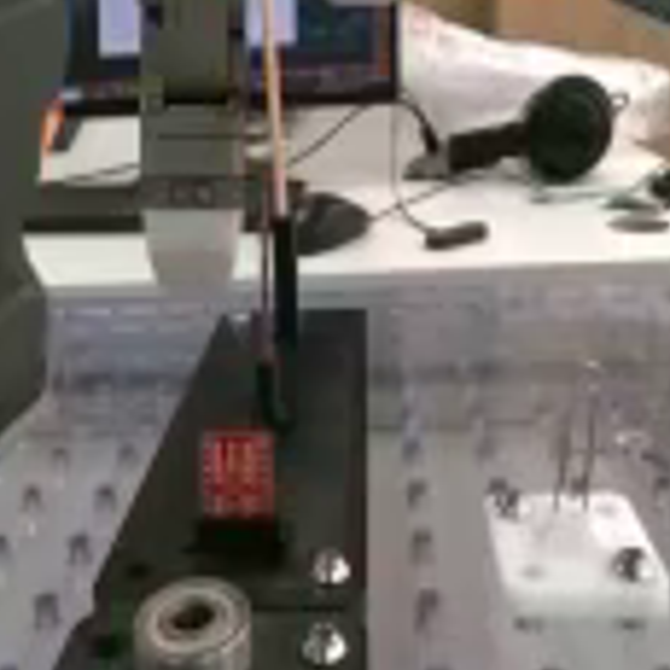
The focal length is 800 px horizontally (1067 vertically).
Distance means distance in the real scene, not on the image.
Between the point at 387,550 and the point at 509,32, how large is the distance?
91.64 inches

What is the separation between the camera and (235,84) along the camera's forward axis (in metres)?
0.14

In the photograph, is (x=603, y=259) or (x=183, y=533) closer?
(x=183, y=533)

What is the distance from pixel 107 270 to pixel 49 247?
0.399ft

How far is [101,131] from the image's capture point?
4.207ft

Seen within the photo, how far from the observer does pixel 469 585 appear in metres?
0.21

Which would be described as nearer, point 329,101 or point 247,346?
point 247,346

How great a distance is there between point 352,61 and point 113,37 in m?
0.33

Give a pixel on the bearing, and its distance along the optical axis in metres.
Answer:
(195, 643), 0.151 metres

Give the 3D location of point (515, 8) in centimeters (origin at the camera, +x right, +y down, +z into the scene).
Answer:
(53.9, -73.7, 236.0)

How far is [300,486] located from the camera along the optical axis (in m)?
0.24

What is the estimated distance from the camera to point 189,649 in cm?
14.9

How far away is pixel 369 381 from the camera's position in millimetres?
321

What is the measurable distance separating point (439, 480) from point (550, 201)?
2.307 ft

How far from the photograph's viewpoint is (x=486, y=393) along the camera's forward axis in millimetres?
306

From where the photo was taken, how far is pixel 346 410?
0.28 metres

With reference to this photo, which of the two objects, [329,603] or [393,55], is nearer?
[329,603]

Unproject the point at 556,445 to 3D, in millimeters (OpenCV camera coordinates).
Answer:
(72, 27, 267)
